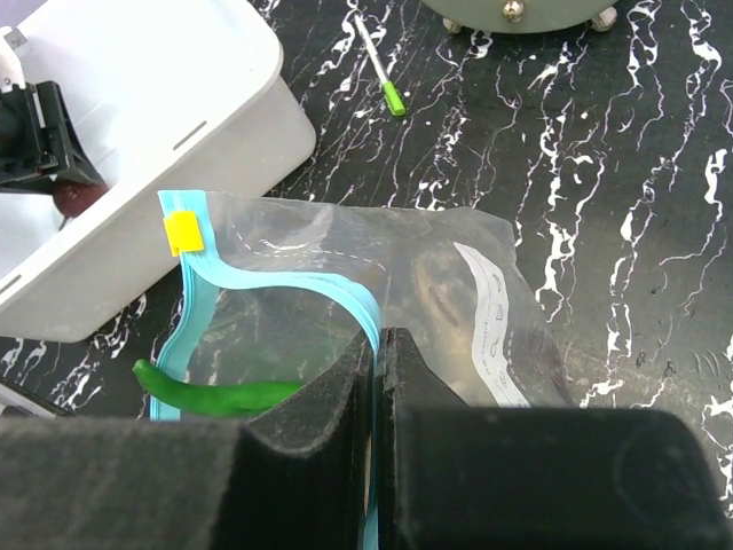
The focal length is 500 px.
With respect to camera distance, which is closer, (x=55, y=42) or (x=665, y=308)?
(x=665, y=308)

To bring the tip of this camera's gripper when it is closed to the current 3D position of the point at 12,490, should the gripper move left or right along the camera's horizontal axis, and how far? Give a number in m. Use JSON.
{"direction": "left", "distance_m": 0.026}

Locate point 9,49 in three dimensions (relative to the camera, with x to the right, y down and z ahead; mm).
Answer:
(-359, -227, 530)

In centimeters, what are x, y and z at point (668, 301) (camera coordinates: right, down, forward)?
(24.2, 2.2, 37.8)

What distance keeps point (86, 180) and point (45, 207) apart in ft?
0.350

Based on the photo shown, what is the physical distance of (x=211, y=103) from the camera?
0.640m

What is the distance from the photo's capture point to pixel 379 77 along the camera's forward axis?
55.9cm

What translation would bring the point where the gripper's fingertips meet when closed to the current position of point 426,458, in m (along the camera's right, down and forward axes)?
(0.001, -0.004, -0.110)

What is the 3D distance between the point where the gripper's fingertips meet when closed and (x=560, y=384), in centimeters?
28.9

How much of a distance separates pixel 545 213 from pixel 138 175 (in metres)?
0.354

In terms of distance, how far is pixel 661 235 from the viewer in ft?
1.299

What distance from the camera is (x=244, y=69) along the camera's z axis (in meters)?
0.637

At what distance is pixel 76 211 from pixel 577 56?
0.585 meters

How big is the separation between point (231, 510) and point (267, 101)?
0.455 m

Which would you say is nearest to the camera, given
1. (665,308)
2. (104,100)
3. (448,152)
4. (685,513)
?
(685,513)

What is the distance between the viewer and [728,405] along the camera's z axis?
1.119ft

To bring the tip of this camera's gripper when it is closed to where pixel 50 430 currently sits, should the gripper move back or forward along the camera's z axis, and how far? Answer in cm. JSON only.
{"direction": "back", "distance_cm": 11.4}

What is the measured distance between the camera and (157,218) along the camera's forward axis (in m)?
0.481

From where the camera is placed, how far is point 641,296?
0.387 m

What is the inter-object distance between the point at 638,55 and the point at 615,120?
0.245 feet

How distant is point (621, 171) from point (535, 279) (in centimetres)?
12.5

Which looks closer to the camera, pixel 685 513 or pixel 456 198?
pixel 685 513

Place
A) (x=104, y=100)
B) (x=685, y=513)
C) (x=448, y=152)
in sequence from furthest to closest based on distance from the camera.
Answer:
(x=104, y=100) > (x=448, y=152) > (x=685, y=513)

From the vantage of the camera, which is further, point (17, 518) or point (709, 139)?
point (709, 139)

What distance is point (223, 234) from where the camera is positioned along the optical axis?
0.583 ft

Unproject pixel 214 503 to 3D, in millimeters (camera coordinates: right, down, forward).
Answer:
(-10, 16, 35)

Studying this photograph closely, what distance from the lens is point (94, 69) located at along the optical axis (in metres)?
0.689
